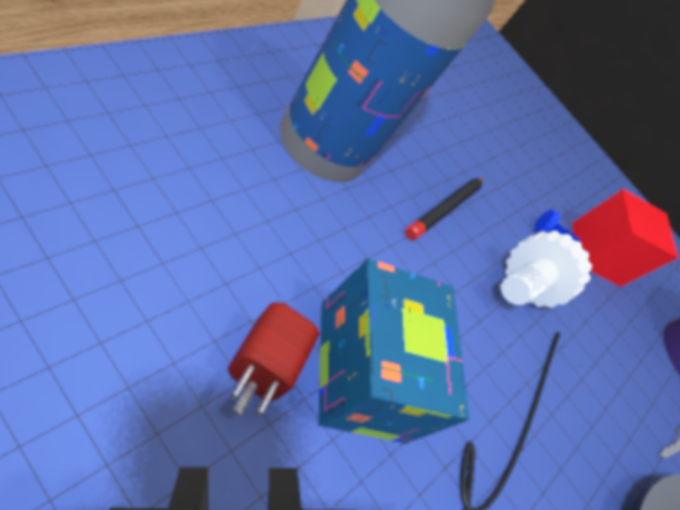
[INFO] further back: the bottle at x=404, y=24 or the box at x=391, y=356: bottle
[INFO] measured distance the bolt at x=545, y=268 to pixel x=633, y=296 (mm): 149
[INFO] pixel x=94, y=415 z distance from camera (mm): 191
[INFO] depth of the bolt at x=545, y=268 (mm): 342
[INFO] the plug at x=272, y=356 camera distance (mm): 214
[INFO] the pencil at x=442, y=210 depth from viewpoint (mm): 365
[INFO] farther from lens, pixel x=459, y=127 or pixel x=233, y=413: pixel x=459, y=127
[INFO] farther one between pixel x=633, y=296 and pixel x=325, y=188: pixel x=633, y=296
